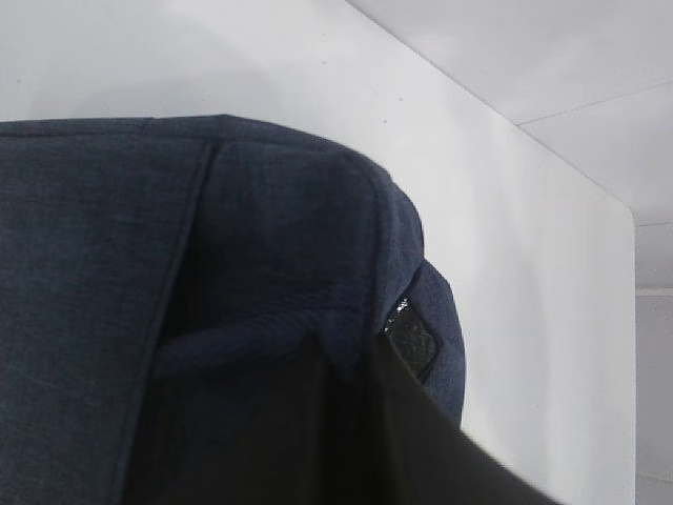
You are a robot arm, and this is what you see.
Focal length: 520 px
Query: Depth to point (x=614, y=447), please.
[A] 433 millimetres
[B] 677 millimetres
[C] 176 millimetres
[D] 276 millimetres
Result: B
Query: Estimate how far point (x=614, y=447) lies from point (x=392, y=408) in the physical scene.
[A] 730 millimetres
[B] 384 millimetres
Result: A
Query: Is point (x=259, y=65) located more distant from the camera compared to point (x=361, y=276)?
[A] No
[B] Yes
Result: B
Query: From this vantage point, how far off is point (x=651, y=368)?
[A] 1770 millimetres
[B] 1109 millimetres
[C] 2826 millimetres
[D] 695 millimetres
Result: B
